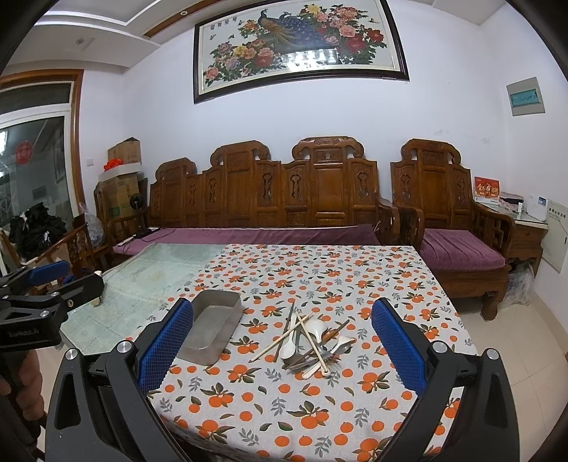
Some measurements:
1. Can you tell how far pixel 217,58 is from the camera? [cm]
138.8
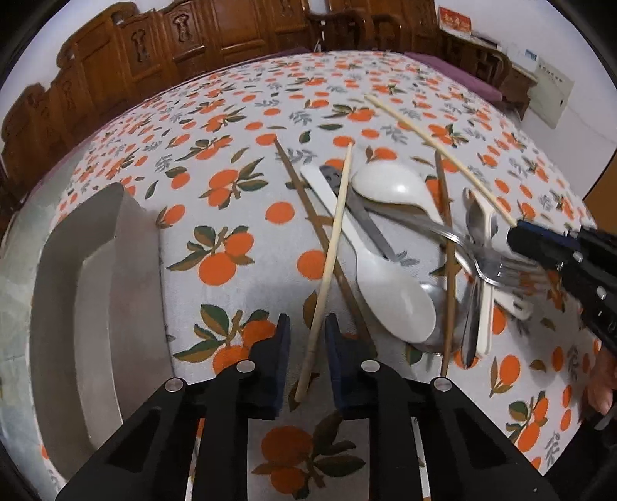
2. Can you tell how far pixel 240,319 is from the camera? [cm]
13.4
